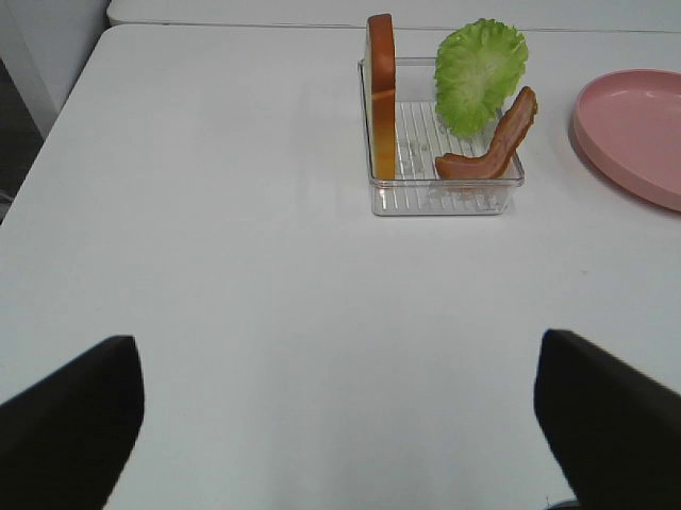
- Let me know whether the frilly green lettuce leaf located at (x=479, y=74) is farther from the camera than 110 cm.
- no
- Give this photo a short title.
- Sandwich Ingredients on a Table
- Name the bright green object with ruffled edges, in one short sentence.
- It is a leaf of lettuce.
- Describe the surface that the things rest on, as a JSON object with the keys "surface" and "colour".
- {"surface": "flat, smooth tabletop", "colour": "white"}
